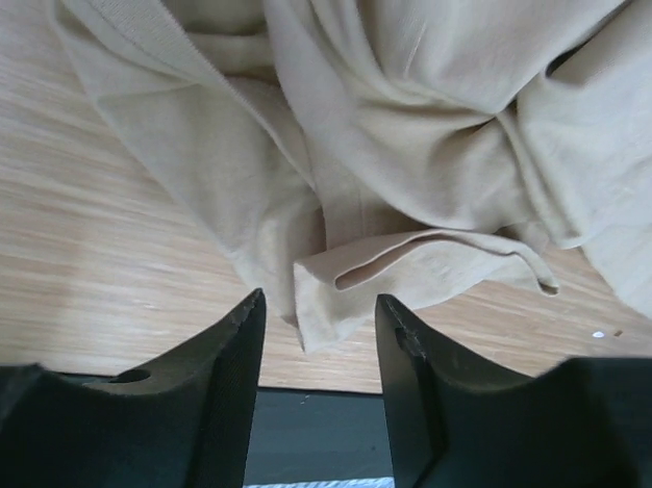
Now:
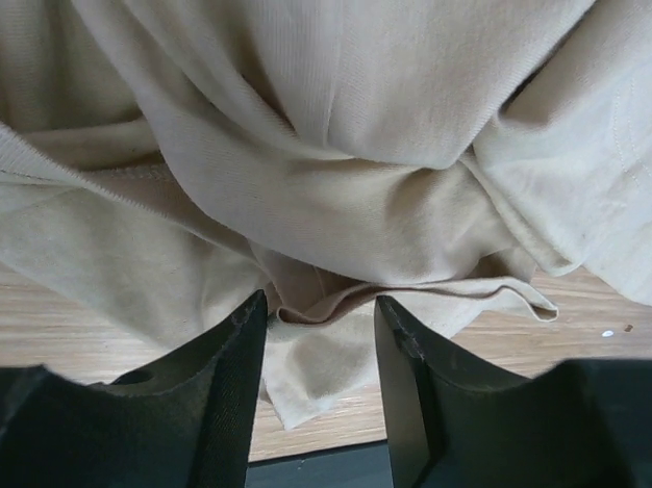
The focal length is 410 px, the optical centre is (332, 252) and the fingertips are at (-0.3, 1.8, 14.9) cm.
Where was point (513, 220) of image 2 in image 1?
[536, 187]
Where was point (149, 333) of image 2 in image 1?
[214, 230]
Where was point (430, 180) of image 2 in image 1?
[471, 139]
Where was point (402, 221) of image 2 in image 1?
[442, 170]
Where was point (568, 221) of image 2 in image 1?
[583, 192]
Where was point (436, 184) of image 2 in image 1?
[476, 143]
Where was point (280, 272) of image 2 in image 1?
[331, 199]
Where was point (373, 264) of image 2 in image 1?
[411, 200]
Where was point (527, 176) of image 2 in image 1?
[555, 142]
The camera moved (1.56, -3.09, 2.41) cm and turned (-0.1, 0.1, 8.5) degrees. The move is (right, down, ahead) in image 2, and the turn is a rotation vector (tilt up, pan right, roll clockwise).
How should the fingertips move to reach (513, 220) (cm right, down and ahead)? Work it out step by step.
Same point in image 1: (536, 187)
Lens distortion: small
With the camera's turn undone = (536, 187) rotated by (0.1, -0.1, -8.5) degrees = (523, 157)
Parallax in y = 157 - 220 = -63 px
Pixels from centre = 157 - 252 = -95 px
Depth = (focal length · move down - pixels from centre · move ahead) / parallax = (410 · (-3.09) - (-95) · 2.41) / (-63) = (-1266.9 - (-228.95)) / (-63) = -1037.95 / (-63) = 16.5 cm
Right of the camera = (x - centre x) · depth / focal length = (513 - 332) · 16.5 / 410 = 7.3 cm
Down from the camera = (y - centre y) · depth / focal length = (220 - 252) · 16.5 / 410 = -1.3 cm
From the fingertips = (right, down, depth) - fingertips = (7.3, -1.3, 16.5) - (-0.3, 1.8, 14.9) = (7.6, -3.1, 1.6) cm
Is that point where the fingertips would close? no
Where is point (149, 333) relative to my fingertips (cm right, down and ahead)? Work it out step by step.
Same point in image 1: (214, 230)
Lens distortion: small
With the camera's turn undone = (214, 230) rotated by (0.1, -0.1, -8.5) degrees = (211, 247)
Parallax in y = 247 - 333 = -86 px
Pixels from centre = 247 - 252 = -5 px
Depth = (focal length · move down - pixels from centre · move ahead) / parallax = (410 · (-3.09) - (-5) · 2.41) / (-86) = (-1266.9 - (-12.05)) / (-86) = -1254.85 / (-86) = 14.6 cm
Right of the camera = (x - centre x) · depth / focal length = (149 - 332) · 14.6 / 410 = -6.5 cm
Down from the camera = (y - centre y) · depth / focal length = (333 - 252) · 14.6 / 410 = 2.9 cm
From the fingertips = (right, down, depth) - fingertips = (-6.5, 2.9, 14.6) - (-0.3, 1.8, 14.9) = (-6.2, 1.1, -0.3) cm
Is that point where the fingertips would close? no
